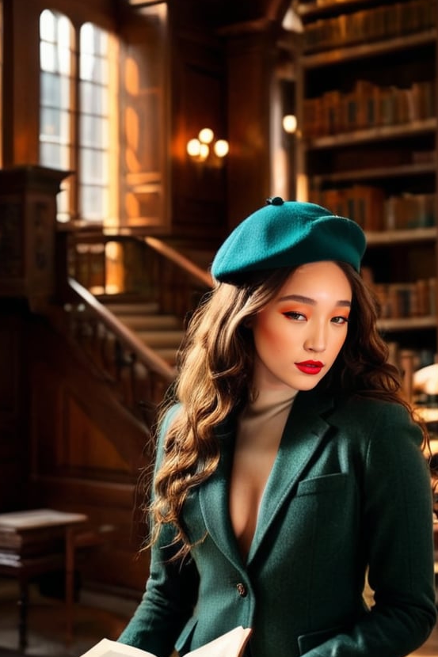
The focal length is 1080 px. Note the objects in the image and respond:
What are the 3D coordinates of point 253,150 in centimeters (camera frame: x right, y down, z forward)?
(32, -161, 982)

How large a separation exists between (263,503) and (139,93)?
27.1 feet

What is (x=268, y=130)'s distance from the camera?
32.2 feet

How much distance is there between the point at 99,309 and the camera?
684cm

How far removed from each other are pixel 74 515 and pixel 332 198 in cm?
407

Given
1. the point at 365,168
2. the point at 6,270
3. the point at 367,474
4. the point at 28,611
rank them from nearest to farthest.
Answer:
1. the point at 367,474
2. the point at 28,611
3. the point at 6,270
4. the point at 365,168

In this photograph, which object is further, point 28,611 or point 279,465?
point 28,611

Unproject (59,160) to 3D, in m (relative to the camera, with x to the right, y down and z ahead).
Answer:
(-1.32, -1.40, 9.05)

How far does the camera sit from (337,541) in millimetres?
1638

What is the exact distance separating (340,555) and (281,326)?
369mm

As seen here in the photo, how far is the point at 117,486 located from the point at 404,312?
2550 millimetres

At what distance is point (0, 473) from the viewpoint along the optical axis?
25.0ft

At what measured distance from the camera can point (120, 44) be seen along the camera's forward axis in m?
9.61

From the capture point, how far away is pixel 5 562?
16.6ft

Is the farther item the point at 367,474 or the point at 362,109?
the point at 362,109

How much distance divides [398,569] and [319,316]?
41 centimetres

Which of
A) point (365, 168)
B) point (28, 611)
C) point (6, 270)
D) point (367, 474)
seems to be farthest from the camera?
point (365, 168)

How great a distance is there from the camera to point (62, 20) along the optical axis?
352 inches

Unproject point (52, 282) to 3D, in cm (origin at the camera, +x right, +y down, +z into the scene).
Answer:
(-109, -30, 715)

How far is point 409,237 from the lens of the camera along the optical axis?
7.84 metres

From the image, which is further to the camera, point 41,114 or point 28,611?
point 41,114

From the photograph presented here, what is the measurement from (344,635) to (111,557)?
489cm

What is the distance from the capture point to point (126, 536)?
618cm
